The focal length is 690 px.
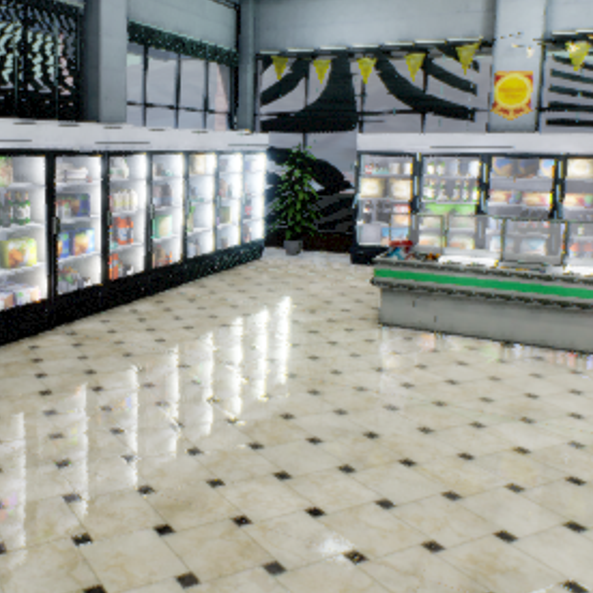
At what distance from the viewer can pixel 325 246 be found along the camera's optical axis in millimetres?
14014

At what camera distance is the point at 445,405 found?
19.9ft

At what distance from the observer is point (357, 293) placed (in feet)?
33.7

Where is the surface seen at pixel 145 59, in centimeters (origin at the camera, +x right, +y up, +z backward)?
(-247, 387, -1063)

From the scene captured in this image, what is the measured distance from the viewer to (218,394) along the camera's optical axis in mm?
5824

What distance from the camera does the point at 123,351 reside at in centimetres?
676

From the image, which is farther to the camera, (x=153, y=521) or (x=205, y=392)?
(x=205, y=392)

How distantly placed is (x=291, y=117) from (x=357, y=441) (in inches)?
379

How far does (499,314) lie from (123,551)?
18.2ft

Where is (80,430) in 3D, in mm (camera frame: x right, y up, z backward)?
(-1577, -964, -4848)

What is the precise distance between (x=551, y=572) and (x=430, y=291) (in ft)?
14.9

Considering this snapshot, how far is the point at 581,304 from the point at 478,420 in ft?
8.35

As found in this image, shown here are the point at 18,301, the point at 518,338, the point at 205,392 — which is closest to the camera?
the point at 205,392

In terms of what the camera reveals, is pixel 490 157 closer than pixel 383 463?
No

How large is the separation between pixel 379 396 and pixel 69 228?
4.24 m

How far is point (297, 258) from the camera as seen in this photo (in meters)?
13.1

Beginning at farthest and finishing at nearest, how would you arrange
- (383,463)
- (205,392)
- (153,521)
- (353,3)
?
(353,3) → (205,392) → (383,463) → (153,521)

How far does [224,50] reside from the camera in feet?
41.8

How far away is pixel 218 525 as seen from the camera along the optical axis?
12.7ft

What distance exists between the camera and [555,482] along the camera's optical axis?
4861 millimetres

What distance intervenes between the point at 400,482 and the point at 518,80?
9371 mm

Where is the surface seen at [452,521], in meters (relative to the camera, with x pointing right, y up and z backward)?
(0.80, -1.22, -4.23)

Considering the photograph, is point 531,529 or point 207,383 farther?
point 207,383
